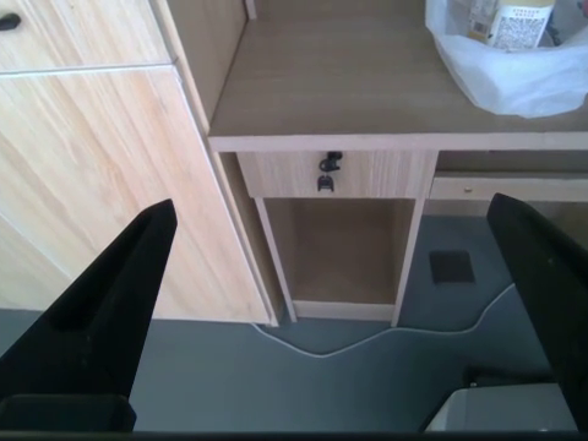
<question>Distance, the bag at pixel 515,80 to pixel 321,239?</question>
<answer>about 0.646 meters</answer>
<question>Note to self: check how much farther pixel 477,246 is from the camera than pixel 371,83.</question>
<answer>about 0.542 meters</answer>
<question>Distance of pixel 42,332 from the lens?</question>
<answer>about 0.081 meters</answer>
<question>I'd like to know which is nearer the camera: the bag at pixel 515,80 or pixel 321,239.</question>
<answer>the bag at pixel 515,80</answer>
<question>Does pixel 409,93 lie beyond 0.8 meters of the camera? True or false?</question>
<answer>false</answer>
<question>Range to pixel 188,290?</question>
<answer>about 0.873 meters</answer>
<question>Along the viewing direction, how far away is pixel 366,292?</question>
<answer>about 0.950 meters</answer>
